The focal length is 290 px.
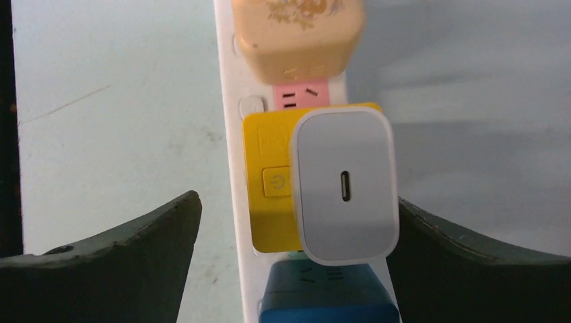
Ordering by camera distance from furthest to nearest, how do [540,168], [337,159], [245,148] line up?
[540,168] → [245,148] → [337,159]

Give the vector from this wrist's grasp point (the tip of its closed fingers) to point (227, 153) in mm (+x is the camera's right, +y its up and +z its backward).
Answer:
(-43, 24, -62)

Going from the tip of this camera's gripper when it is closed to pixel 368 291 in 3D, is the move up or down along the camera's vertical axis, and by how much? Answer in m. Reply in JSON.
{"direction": "down", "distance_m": 0.029}

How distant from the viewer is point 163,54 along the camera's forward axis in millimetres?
214

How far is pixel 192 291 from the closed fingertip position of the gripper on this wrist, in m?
0.120

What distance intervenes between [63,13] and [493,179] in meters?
0.340

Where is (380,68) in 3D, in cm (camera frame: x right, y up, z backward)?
(6.6, 6.7, -20.8)

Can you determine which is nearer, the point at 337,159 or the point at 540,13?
the point at 337,159

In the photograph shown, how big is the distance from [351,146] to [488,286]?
0.044 metres

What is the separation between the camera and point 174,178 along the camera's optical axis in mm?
213

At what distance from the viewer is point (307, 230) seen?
80 mm

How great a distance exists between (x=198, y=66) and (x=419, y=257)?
190 millimetres

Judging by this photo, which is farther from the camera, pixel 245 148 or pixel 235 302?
pixel 235 302

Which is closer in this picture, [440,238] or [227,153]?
[440,238]

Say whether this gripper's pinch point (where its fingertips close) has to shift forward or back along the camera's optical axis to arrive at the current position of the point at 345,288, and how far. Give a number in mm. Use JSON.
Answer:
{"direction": "back", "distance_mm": 41}

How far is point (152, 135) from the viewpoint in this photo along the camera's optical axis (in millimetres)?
214

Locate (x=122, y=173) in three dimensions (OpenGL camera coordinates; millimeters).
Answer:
(-123, -9, -214)

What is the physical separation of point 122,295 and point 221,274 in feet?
0.448

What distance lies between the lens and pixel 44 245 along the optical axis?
21.6 centimetres

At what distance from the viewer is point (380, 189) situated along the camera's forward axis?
0.079 metres

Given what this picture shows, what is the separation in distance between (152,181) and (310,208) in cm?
17.1

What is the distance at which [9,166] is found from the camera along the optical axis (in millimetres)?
219

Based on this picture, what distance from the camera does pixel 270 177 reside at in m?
0.117

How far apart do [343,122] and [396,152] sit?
0.142 m

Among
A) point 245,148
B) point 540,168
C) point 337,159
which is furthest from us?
point 540,168

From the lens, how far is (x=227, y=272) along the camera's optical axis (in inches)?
8.29

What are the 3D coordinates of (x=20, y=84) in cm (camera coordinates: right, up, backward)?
(-20.4, 5.9, -21.8)
